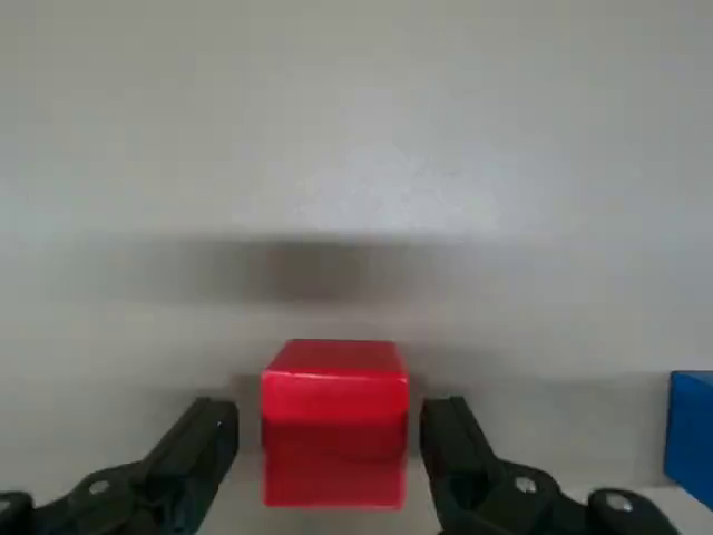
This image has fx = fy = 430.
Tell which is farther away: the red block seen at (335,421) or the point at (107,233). the point at (107,233)
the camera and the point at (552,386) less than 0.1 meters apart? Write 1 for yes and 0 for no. 0
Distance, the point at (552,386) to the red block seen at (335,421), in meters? 0.111 meters
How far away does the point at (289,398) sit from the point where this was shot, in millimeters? 127 millimeters
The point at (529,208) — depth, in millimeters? 184 millimeters
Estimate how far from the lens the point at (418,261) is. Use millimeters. 185 millimeters
